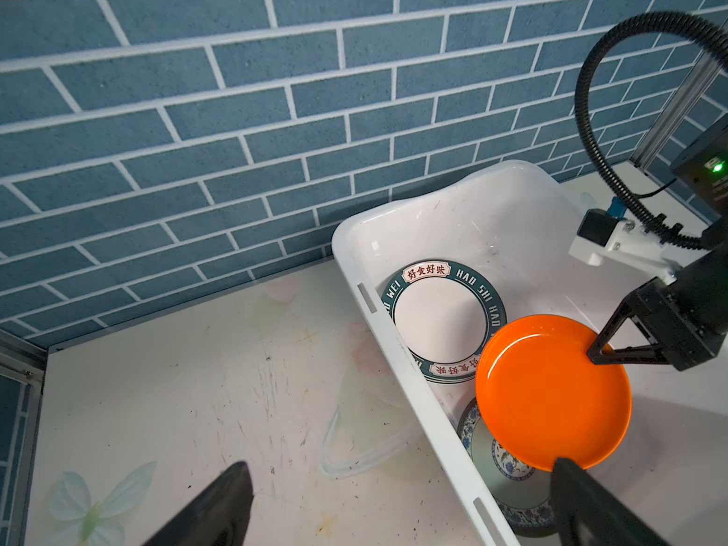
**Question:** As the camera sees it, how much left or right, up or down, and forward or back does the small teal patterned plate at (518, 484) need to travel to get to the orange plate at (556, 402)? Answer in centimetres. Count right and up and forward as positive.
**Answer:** [2.7, 9.9, -3.2]

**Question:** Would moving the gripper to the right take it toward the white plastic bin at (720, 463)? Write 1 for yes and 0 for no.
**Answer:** 1

